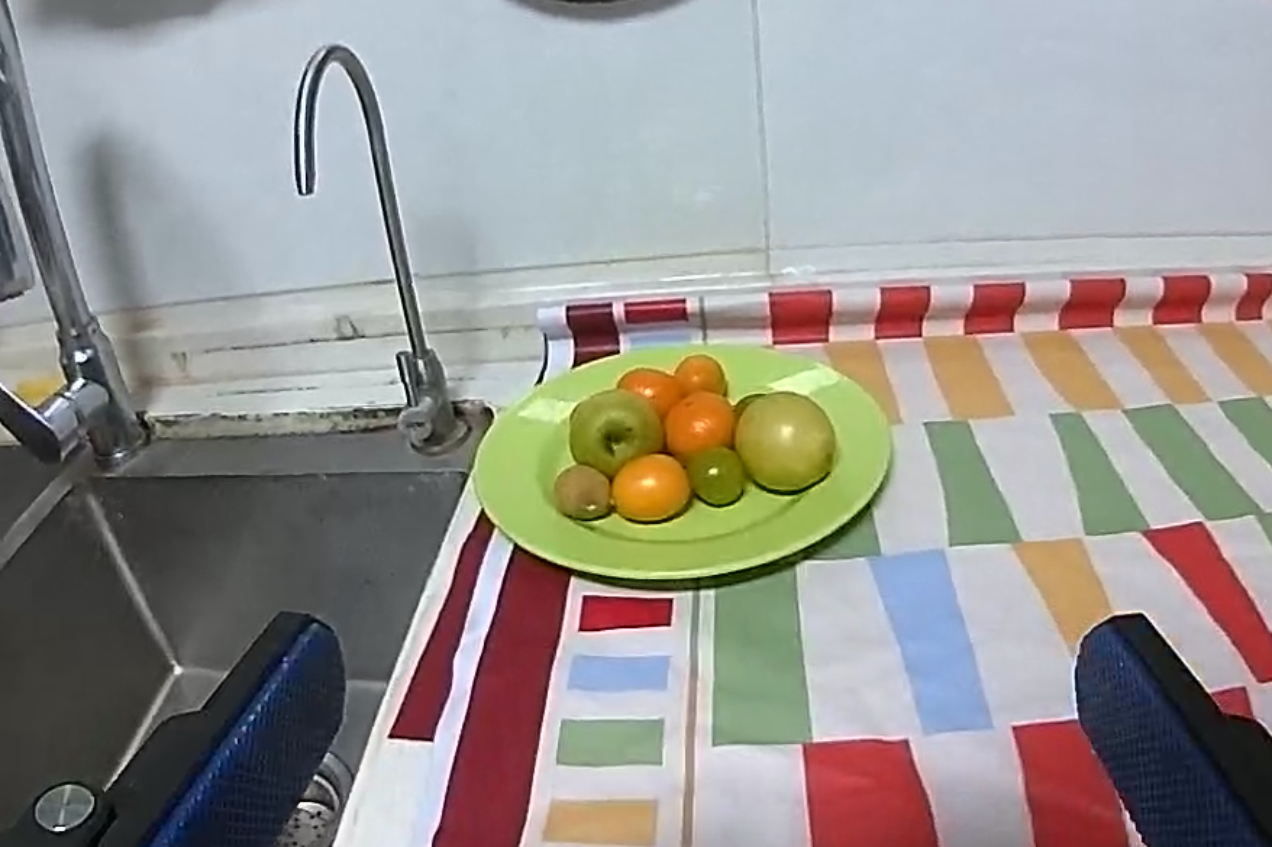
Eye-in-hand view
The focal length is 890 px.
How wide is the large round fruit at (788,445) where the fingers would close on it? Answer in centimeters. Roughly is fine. around 5 cm
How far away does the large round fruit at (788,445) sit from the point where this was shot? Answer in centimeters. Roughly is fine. around 43 cm
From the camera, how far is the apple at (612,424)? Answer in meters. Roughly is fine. around 0.44 m
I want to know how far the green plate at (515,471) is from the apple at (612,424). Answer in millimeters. around 64 mm
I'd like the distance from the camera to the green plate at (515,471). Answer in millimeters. around 465 mm
